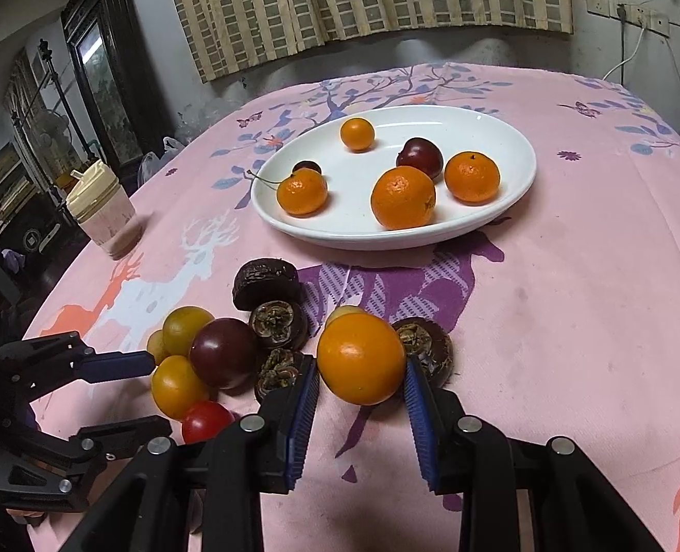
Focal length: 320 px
How far away does the spot at pixel (510, 531) sit from the point where this was shot? Roughly is fine. Reply in plain English.
Seen from the camera, the spot at pixel (510, 531) lies at a depth of 4 cm.
Distance of the spot at pixel (471, 99) relative to the spot at pixel (629, 292)? Roughly is fine. Reply in plain English.
The spot at pixel (629, 292) and the spot at pixel (471, 99) are 38 cm apart.
What's the spatial distance between the spot at pixel (214, 238) and the spot at pixel (393, 199)? Roughly is fine. Reply in plain English.
The direct distance between the spot at pixel (214, 238) and the spot at pixel (393, 199) works out to 19 cm.
The spot at pixel (471, 99) vs the spot at pixel (393, 199): is the first one farther from the camera? Return a boolean.
true
Between the spot at pixel (452, 468) and the spot at pixel (629, 292), how much farther out is the latter? Roughly is fine. Reply in plain English.
In this image, the spot at pixel (629, 292) is behind the spot at pixel (452, 468) by roughly 7 cm.
Give the depth of the spot at pixel (160, 83) relative to the camera. Roughly is fine. Reply in plain English.
In camera coordinates, the spot at pixel (160, 83) has a depth of 127 cm.
From where this photo was taken, how far away is the spot at pixel (214, 238)? Roughly is fine. Reply in plain English.
The camera's distance to the spot at pixel (214, 238) comes out to 30 cm.
